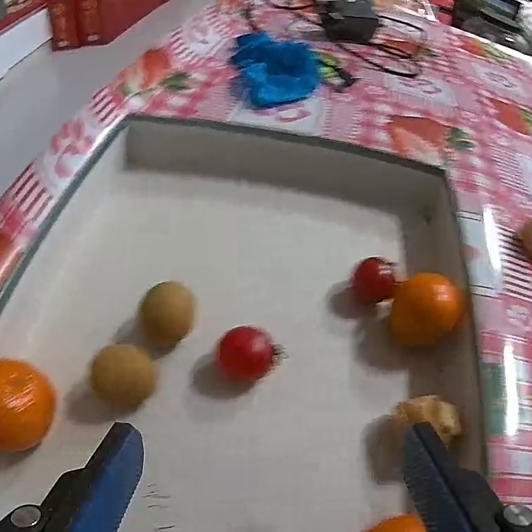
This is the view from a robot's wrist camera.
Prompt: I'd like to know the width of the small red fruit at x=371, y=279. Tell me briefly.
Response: 2.2 cm

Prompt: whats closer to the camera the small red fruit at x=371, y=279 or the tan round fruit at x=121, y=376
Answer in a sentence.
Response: The tan round fruit is closer to the camera.

